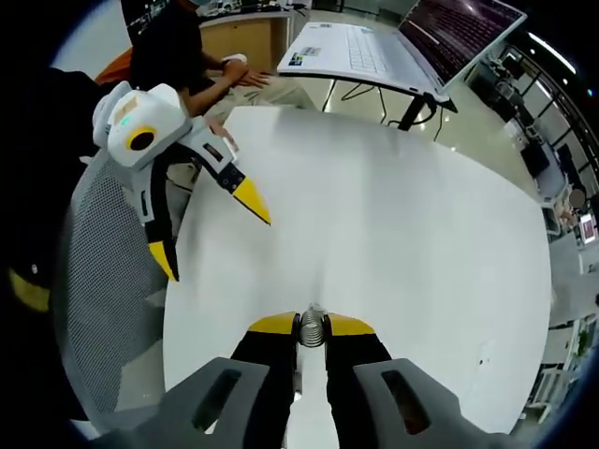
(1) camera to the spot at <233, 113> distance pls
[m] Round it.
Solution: Close to 0.35 m.
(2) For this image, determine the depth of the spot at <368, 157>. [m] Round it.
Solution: That's 0.33 m.
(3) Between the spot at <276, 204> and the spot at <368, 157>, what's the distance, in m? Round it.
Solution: About 0.19 m apart.
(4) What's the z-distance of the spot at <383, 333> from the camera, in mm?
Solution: I'd estimate 237 mm.
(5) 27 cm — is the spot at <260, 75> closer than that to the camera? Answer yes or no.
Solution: No
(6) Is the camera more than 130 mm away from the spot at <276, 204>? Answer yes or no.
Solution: Yes
